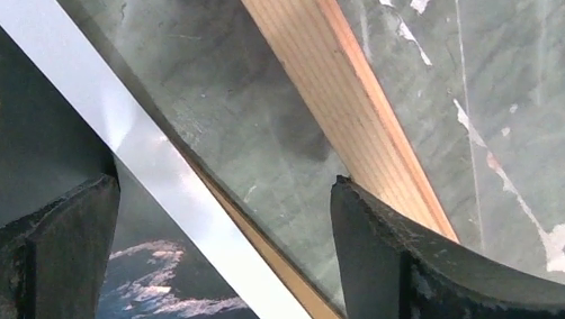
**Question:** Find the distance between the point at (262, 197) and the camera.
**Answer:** Roughly 16.8 cm.

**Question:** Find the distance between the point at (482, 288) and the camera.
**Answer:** Roughly 7.1 cm.

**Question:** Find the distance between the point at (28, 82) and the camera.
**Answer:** Roughly 12.6 cm.

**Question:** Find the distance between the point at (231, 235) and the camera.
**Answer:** Roughly 17.1 cm.

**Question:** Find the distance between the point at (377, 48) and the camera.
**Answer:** Roughly 14.3 cm.

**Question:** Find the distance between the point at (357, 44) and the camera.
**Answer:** Roughly 14.1 cm.

